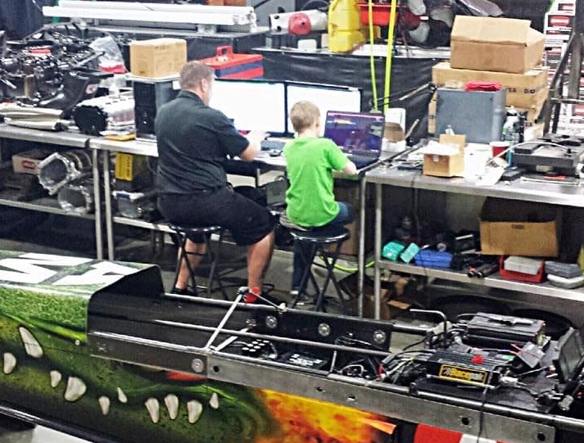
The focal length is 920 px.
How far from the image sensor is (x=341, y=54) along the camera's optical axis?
6128 mm

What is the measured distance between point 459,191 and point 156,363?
2012 mm

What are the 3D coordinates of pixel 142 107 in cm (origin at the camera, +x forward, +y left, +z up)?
(505, 82, 62)

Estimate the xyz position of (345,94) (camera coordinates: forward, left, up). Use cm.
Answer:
(473, -27, 65)

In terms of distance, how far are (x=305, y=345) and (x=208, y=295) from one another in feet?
7.42

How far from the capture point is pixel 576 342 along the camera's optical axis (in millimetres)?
2262

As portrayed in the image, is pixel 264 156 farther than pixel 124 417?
Yes

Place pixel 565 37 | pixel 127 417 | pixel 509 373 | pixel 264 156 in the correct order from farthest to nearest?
pixel 565 37
pixel 264 156
pixel 127 417
pixel 509 373

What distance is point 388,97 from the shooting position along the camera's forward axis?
5557 millimetres

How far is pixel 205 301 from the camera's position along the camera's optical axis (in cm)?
281

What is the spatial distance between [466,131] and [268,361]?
2.54 metres

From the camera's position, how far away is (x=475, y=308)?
4497 millimetres

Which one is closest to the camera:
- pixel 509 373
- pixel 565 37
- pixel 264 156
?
pixel 509 373

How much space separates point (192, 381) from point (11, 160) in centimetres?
393

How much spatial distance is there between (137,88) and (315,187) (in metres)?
1.44

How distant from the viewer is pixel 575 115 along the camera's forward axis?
5.37 m

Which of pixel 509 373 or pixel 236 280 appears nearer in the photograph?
pixel 509 373

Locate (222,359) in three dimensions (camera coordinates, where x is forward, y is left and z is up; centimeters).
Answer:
(238, 18, -36)

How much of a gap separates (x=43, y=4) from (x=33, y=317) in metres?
9.43

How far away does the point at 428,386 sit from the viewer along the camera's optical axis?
7.02ft

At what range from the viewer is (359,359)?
2.46 m

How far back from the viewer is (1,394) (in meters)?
2.88

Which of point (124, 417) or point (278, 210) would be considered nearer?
point (124, 417)
